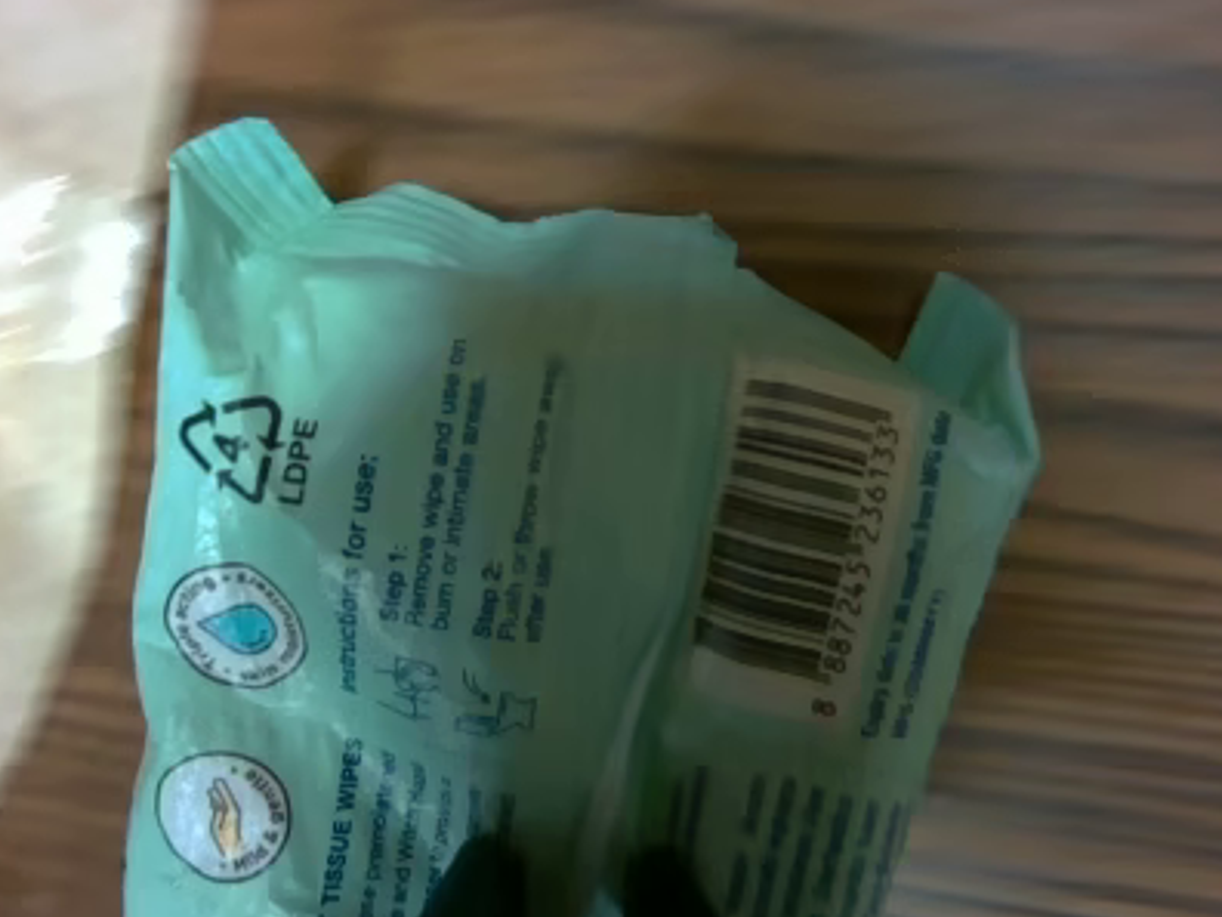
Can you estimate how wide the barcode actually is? approximately 1.4 centimeters
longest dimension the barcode approximately 2.6 centimeters
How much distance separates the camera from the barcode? approximately 8.6 centimeters
